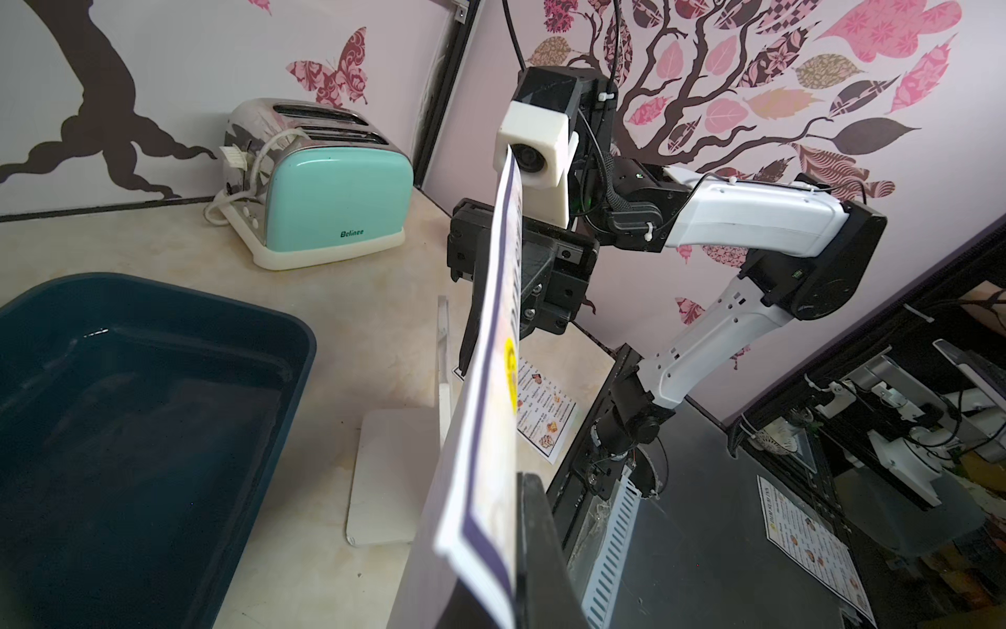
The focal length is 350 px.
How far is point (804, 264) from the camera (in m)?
0.372
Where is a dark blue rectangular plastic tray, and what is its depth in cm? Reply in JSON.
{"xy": [152, 376], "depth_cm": 38.0}
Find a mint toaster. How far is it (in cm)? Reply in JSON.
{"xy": [323, 210], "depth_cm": 54.4}
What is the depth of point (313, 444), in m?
0.411
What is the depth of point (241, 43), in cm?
55.4
